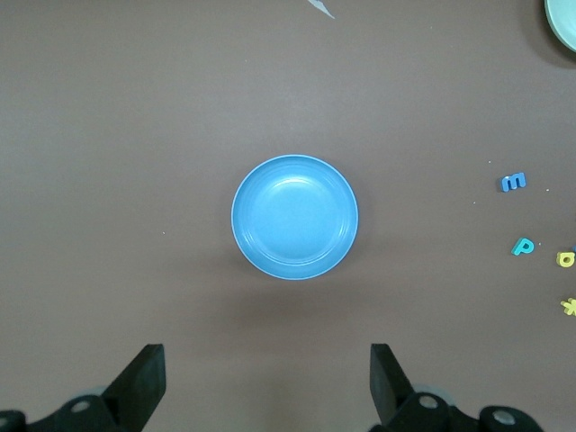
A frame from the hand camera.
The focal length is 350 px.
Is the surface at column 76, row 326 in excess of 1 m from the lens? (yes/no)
No.

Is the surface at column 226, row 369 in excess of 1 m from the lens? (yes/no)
No.

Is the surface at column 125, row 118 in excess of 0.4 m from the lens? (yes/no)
Yes.

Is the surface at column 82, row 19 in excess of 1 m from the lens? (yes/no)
No.

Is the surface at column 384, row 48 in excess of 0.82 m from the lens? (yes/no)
No.

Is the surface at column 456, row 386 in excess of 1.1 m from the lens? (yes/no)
No.

